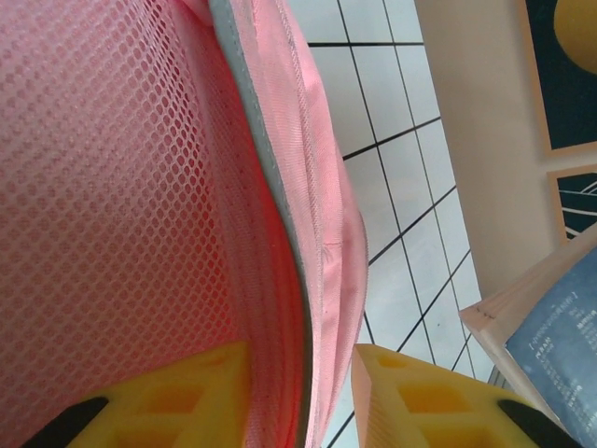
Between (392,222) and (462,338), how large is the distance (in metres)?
0.229

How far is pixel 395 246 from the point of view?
38.8 cm

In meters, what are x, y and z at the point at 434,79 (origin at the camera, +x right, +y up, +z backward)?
(0.211, 0.225, -0.564)

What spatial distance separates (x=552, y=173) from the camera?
0.528 m

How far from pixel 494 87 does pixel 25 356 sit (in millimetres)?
614

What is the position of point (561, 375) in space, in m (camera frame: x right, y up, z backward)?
(0.112, -0.063, -0.154)

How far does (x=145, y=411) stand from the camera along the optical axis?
0.063m

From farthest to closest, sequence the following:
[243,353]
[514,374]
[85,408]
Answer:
[514,374] → [243,353] → [85,408]

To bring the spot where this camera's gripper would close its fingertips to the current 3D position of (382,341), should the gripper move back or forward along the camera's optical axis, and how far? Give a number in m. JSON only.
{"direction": "forward", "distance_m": 0.260}

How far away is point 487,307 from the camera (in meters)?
0.162

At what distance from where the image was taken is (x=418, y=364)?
3.05 inches

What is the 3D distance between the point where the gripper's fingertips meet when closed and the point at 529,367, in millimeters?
113

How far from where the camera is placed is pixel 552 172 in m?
0.528

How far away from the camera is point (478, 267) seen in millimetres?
632

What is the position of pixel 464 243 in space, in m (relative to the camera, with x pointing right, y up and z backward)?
(0.245, -0.025, -0.538)

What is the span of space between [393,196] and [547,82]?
0.305m

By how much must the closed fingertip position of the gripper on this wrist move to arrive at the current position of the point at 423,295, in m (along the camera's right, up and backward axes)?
(0.146, -0.046, -0.332)

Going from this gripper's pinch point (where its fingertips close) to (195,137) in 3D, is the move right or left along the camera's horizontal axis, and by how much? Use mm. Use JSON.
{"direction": "left", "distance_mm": 26}

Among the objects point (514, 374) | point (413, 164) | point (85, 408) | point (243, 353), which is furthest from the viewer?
point (413, 164)

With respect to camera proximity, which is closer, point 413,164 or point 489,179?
point 413,164

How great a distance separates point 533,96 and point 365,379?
1.883 ft

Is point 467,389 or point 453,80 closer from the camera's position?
point 467,389

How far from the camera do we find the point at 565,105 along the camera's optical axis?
49.3cm

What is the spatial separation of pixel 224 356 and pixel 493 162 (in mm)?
592

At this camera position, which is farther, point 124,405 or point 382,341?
point 382,341

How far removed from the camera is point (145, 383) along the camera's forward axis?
0.070 metres

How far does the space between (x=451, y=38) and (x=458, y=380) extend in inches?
23.18
